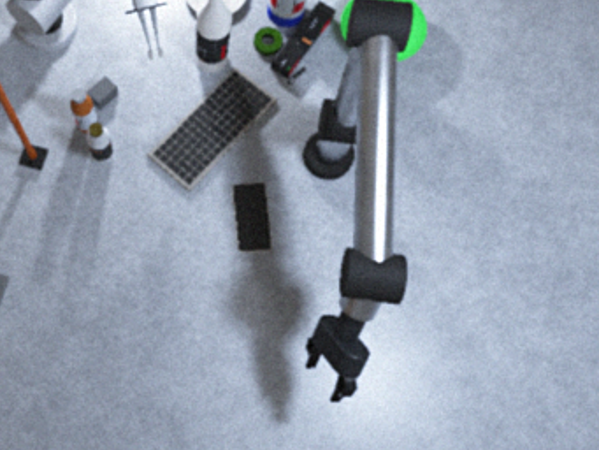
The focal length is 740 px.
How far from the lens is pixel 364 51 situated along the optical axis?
126.9 centimetres

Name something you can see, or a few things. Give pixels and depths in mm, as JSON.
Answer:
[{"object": "phone", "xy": [252, 218], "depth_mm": 1630}, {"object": "keyboard", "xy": [211, 129], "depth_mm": 1667}, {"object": "box", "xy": [303, 39], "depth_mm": 1739}]

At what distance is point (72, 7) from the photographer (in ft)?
5.54

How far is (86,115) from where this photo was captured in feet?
5.10

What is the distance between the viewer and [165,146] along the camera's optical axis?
1639 millimetres

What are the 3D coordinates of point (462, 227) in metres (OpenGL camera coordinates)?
(0.341, -0.003, -1.703)

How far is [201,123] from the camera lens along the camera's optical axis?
65.61 inches

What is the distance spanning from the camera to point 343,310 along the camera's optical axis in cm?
129.4

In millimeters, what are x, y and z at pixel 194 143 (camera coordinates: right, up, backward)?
(-235, 183, -1651)

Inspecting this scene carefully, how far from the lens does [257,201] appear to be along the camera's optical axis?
1643 millimetres

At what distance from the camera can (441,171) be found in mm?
1734
